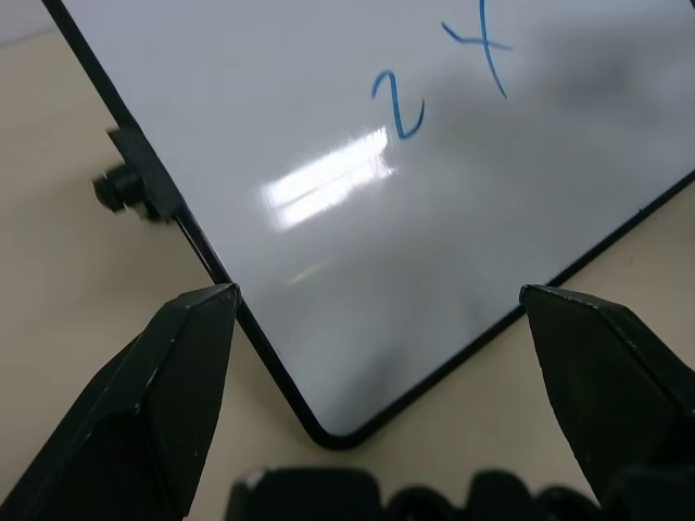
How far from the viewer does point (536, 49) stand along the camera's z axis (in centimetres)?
19.0

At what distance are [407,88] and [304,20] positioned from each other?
0.046 metres

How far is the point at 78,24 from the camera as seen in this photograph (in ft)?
0.454

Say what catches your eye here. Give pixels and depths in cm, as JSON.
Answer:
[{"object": "black knob", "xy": [118, 189], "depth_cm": 12.8}]

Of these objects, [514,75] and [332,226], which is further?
[514,75]

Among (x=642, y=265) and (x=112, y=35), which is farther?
(x=642, y=265)

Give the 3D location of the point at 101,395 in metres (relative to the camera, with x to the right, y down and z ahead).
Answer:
(-0.035, 0.019, 0.061)

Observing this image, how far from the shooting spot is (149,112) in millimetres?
139

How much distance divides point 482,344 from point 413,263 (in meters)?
0.042

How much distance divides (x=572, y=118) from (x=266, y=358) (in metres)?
0.168

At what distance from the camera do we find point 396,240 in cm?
16.0

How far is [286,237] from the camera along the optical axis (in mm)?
148

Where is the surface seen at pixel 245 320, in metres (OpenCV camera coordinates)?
(-0.033, 0.019, 0.142)

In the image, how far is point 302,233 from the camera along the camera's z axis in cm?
15.0

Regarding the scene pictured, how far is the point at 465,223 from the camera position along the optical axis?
0.170 meters

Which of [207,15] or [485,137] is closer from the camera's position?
[207,15]

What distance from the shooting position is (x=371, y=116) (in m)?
0.162
